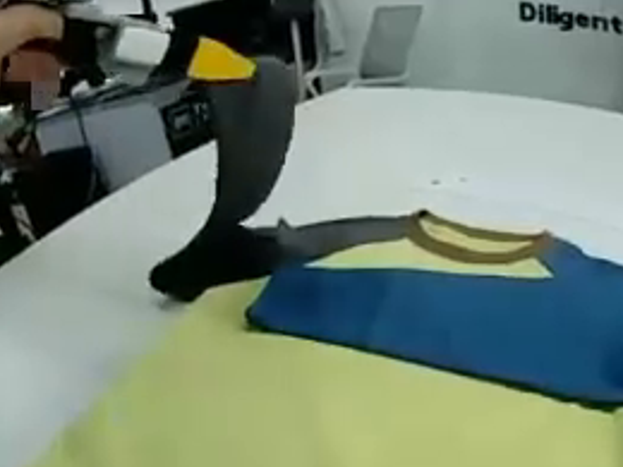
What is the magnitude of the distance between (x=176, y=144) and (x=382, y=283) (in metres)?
2.052

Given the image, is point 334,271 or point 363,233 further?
point 363,233

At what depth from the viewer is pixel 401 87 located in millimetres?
2125

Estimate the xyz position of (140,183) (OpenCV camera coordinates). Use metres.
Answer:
(-0.274, -0.093, 0.792)

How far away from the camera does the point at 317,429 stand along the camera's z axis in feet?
0.869

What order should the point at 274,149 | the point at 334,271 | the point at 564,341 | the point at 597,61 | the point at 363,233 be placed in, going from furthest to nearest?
the point at 597,61 > the point at 363,233 > the point at 334,271 > the point at 274,149 > the point at 564,341

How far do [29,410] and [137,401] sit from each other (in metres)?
0.101

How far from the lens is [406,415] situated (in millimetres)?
265

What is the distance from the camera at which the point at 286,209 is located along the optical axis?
22.24 inches

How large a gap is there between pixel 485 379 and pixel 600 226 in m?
0.272

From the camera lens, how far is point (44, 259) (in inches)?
23.21

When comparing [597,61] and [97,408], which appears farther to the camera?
[597,61]

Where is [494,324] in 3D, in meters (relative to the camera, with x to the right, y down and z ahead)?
(0.124, 0.058, 0.323)

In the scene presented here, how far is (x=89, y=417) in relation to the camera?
0.303 meters

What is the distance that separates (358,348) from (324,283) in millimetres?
83

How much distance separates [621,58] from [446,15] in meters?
0.911

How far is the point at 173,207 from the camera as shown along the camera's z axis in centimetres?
64.6

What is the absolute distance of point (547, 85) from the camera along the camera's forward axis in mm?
2372

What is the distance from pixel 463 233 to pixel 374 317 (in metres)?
0.150

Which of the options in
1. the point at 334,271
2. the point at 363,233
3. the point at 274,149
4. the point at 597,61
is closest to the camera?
the point at 274,149

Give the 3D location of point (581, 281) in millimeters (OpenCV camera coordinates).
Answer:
(210, 27, 357)

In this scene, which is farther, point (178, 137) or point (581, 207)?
point (178, 137)

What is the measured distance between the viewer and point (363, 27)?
2.479 meters
